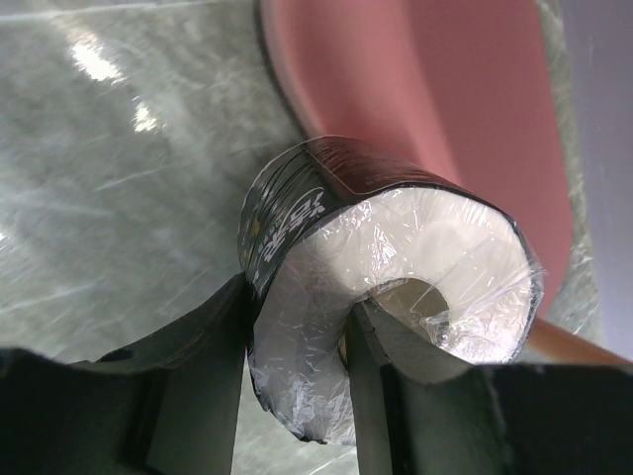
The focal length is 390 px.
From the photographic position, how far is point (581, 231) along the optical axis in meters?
0.422

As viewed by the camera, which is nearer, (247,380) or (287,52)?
(287,52)

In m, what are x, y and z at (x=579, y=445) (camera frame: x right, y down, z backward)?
(0.021, 0.016, -0.030)

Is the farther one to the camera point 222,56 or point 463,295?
point 222,56

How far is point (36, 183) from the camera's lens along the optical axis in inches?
7.15

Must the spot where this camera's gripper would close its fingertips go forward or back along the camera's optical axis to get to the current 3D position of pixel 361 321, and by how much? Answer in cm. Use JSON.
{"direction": "back", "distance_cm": 5.0}

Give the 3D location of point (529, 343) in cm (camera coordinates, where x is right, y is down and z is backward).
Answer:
(19.2, 9.3, -34.3)

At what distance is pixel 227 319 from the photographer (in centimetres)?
10.2

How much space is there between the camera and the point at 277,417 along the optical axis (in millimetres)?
130

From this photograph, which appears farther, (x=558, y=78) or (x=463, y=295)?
(x=558, y=78)

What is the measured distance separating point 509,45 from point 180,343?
0.914 feet

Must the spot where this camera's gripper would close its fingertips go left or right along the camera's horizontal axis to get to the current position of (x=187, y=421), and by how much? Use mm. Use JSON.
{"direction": "left", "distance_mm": 17}

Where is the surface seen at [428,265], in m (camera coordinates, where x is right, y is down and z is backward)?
(0.036, 0.008, -0.122)

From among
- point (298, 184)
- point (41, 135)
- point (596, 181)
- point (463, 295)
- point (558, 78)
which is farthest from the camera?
point (596, 181)

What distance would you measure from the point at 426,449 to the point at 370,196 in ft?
0.246

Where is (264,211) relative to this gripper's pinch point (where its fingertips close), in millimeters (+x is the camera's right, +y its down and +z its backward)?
(-15, -29, -9)

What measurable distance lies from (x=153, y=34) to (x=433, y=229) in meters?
0.164

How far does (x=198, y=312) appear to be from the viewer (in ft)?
0.342

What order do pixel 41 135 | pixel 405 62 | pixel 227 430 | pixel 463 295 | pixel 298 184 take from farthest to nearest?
pixel 405 62
pixel 41 135
pixel 298 184
pixel 463 295
pixel 227 430

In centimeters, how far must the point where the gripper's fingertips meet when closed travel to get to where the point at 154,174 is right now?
11.0

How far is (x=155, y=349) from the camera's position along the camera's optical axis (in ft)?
0.258

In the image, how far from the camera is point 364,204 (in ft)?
0.368

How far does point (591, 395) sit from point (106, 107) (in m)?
0.212

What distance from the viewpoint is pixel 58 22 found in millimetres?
169

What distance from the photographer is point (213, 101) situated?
207 mm

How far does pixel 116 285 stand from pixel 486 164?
25.5 centimetres
